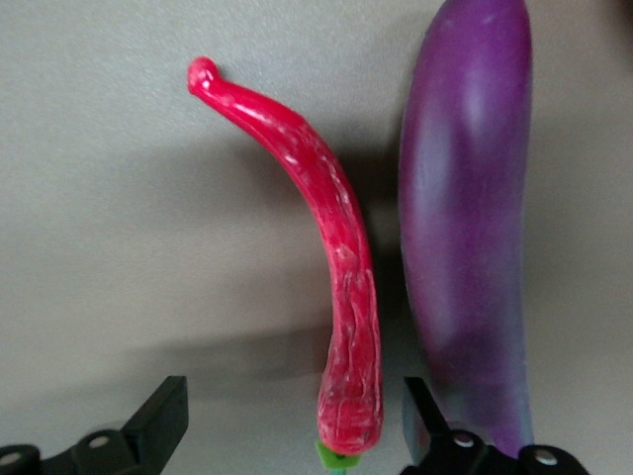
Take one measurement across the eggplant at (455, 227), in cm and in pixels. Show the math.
Physical size ≈ 4.1 cm
Edges: (400, 228), (522, 227)
Apparent size = √((522 - 400)² + (228 - 227)²) = 122 px
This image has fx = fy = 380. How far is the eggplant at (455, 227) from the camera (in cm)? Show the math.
Distance = focal length · physical size / apparent size = 380 · 4.1 / 122 = 12.8 cm
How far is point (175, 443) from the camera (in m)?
0.139
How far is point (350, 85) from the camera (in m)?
0.133
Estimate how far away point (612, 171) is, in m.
0.149
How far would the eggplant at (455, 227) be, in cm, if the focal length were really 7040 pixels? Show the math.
Distance = focal length · physical size / apparent size = 7040 · 4.1 / 122 = 236.6 cm
